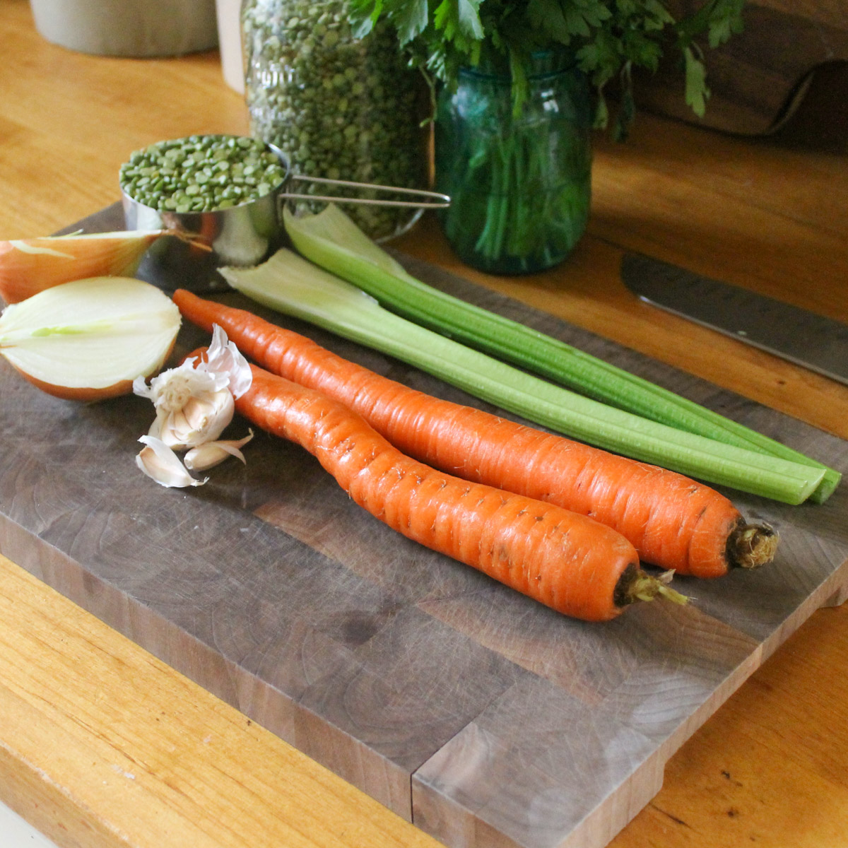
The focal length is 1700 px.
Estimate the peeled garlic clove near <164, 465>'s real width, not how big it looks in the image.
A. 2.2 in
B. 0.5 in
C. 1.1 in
B
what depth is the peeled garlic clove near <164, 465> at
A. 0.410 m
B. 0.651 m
B
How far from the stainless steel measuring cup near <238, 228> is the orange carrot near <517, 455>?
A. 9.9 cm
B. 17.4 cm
B
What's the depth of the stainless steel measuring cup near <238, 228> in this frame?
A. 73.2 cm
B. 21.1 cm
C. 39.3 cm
A
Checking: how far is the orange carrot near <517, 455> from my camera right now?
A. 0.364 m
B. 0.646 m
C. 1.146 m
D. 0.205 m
B
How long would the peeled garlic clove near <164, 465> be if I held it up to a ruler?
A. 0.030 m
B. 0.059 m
A
